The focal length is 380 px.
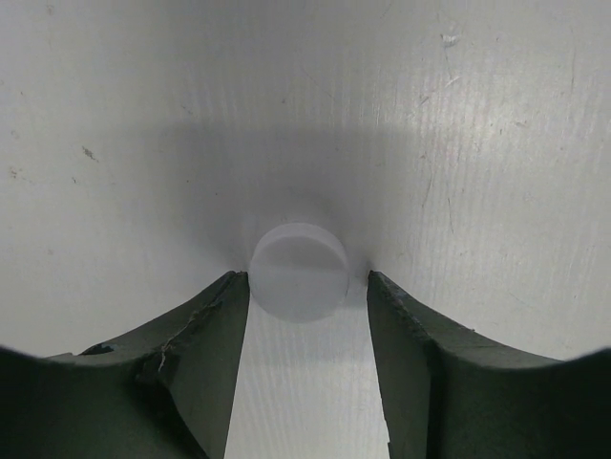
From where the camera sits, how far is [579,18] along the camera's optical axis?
0.112 meters

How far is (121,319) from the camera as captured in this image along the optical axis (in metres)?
0.169

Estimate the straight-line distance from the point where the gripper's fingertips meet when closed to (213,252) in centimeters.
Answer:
3.9

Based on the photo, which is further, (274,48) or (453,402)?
(274,48)

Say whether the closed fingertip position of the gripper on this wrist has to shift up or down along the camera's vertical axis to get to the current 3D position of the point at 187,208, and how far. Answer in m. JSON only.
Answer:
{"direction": "up", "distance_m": 0.028}

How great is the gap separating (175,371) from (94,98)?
111 millimetres

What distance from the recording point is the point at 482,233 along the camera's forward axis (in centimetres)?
14.0

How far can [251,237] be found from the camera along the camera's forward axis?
5.84 inches

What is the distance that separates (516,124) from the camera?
12.5cm

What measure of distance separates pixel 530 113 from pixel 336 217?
74 mm

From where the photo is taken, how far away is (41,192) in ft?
0.489

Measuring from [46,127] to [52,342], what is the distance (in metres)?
0.103

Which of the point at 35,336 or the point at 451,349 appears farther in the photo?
the point at 35,336

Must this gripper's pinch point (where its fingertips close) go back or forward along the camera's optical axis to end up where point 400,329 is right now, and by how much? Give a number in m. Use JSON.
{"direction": "back", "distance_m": 0.056}

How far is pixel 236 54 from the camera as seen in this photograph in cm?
12.4

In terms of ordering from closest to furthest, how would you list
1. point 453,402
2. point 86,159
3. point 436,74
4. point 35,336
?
point 453,402, point 436,74, point 86,159, point 35,336

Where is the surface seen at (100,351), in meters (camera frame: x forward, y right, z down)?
(0.070, -0.039, 0.022)

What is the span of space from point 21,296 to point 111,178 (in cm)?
7.8

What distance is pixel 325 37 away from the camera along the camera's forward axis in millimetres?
120

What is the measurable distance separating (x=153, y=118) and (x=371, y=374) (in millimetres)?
139

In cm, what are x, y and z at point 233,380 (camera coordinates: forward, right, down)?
(12.4, -2.4, 4.9)

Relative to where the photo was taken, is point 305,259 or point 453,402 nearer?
point 453,402

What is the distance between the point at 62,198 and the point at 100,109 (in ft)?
0.136

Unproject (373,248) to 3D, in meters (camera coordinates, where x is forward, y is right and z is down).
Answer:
(0.146, 0.026, 0.006)

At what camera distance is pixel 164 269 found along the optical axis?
157 mm

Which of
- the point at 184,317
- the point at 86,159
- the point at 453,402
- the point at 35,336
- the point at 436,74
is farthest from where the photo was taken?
the point at 35,336

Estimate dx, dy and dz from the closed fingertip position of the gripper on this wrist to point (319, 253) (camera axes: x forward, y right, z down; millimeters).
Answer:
(-11, 5, -10)
